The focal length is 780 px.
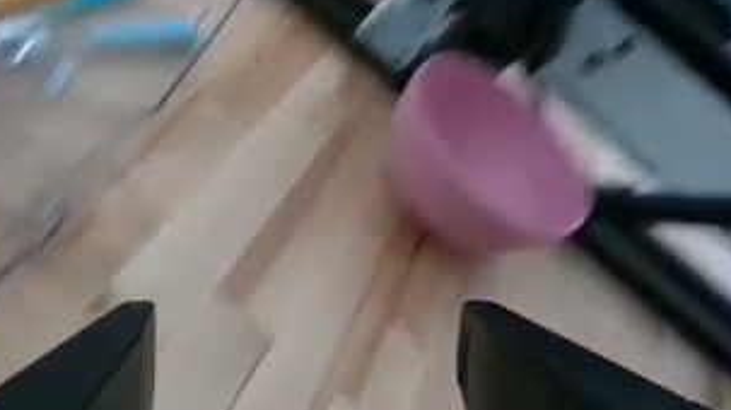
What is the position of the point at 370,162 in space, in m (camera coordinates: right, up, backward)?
(0.001, 0.031, -0.571)

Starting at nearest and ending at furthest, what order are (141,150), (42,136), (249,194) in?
(42,136) < (141,150) < (249,194)

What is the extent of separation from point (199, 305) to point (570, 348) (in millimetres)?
336

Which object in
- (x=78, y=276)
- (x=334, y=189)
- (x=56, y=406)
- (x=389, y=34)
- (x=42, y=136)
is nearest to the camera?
(x=56, y=406)

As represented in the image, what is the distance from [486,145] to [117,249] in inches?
12.03

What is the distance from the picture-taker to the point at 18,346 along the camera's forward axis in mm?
334

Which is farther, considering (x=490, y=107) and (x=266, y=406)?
(x=490, y=107)

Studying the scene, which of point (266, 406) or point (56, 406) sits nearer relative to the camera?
point (56, 406)

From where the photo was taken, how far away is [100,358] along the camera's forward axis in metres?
0.082

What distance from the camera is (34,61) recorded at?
1.422 ft

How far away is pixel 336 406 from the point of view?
0.426 metres

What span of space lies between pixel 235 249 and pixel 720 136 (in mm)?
3447

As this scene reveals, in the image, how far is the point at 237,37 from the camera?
564 millimetres

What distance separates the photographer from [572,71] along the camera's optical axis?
3.097 metres

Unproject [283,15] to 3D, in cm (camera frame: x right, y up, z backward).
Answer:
(-6.7, 15.1, -61.7)

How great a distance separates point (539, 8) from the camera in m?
0.567

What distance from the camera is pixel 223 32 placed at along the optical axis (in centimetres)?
55.8

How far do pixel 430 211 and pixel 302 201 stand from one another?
0.276ft

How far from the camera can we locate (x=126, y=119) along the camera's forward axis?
0.453m

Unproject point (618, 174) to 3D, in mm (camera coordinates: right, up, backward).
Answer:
(228, 28, -763)

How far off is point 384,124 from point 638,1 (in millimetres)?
560

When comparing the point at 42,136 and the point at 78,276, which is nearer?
the point at 78,276

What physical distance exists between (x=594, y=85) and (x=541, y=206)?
2709 mm
